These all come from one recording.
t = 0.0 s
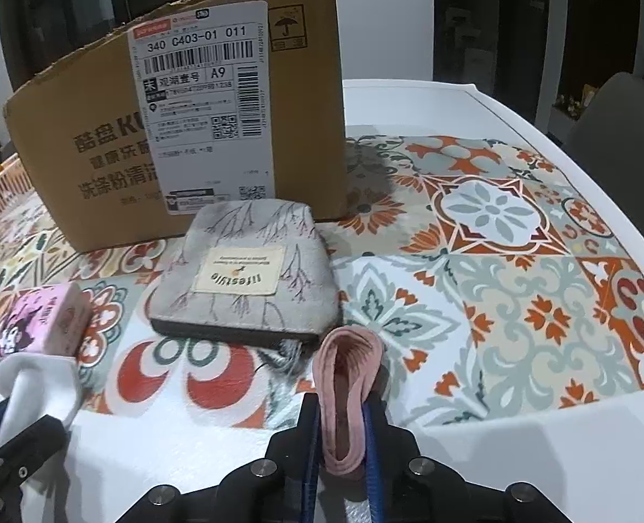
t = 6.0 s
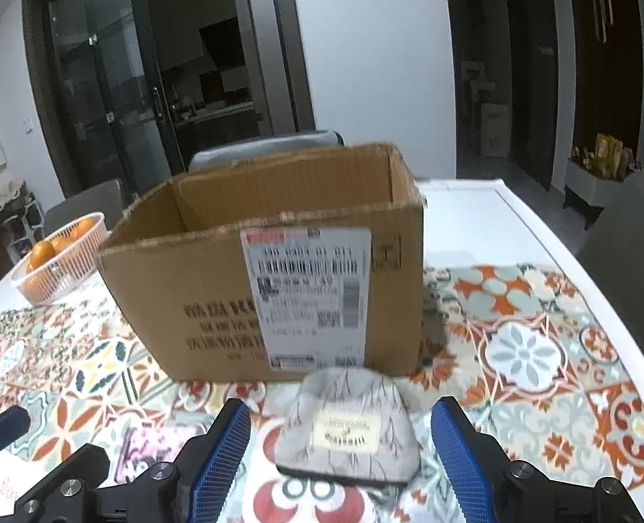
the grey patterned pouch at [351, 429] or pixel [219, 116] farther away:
pixel [219, 116]
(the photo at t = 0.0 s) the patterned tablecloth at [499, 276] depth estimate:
167 millimeters
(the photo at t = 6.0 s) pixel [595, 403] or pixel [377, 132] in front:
pixel [595, 403]
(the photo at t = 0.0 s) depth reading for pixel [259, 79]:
151 millimeters
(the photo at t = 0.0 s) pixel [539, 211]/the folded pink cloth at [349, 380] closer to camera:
the folded pink cloth at [349, 380]
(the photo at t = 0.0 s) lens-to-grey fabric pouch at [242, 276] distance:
164 millimeters
